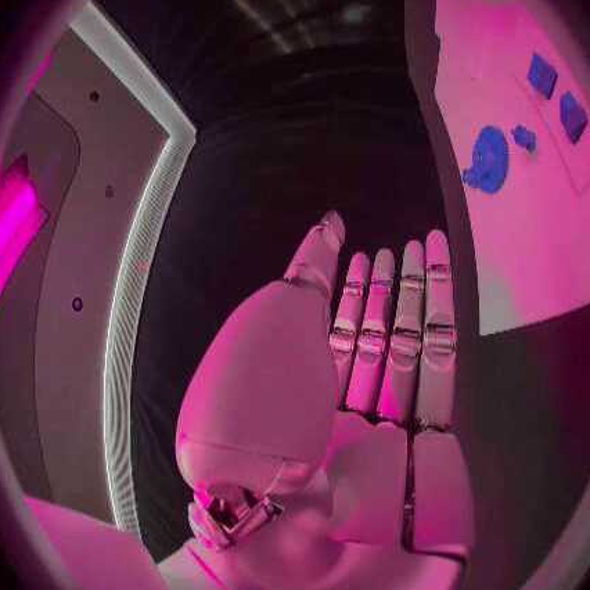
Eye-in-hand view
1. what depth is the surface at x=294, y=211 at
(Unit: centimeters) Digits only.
77.9
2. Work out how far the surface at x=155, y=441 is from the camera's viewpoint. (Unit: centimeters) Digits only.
93.3
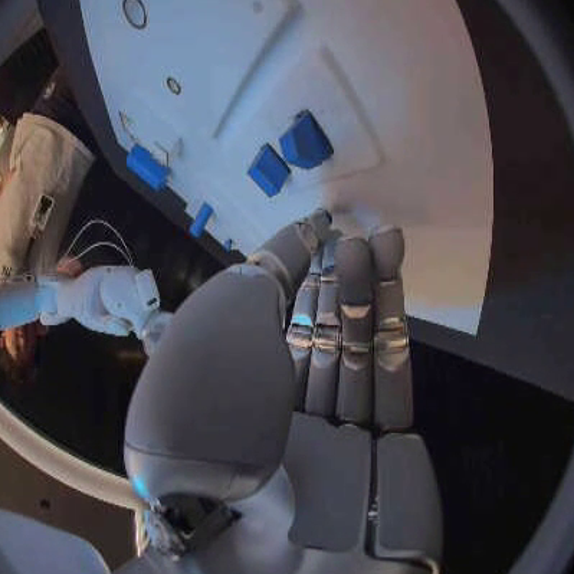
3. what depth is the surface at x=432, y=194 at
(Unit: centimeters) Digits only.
8.2
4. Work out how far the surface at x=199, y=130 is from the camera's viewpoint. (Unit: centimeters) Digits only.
12.6
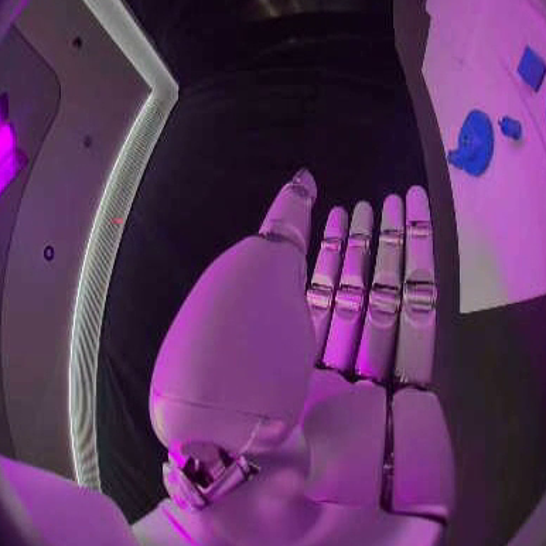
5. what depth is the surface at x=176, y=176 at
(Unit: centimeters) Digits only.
105.1
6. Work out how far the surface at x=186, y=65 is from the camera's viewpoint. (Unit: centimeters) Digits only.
114.3
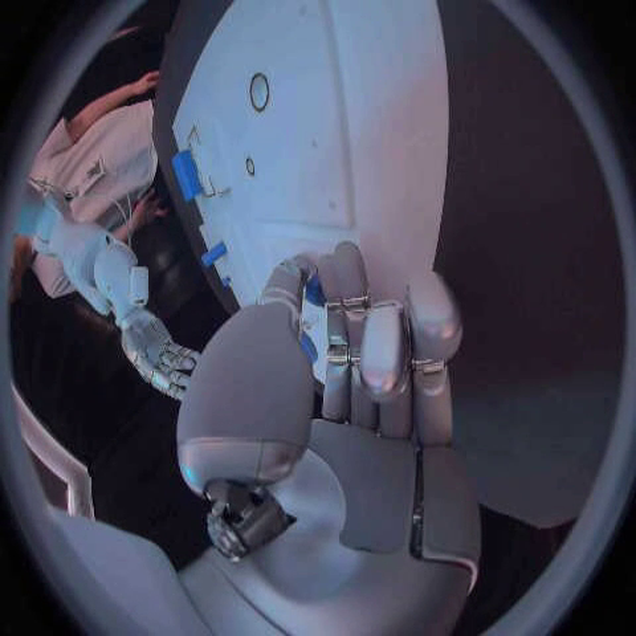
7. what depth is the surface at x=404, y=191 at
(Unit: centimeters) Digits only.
7.5
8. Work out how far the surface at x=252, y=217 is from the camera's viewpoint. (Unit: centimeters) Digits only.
16.4
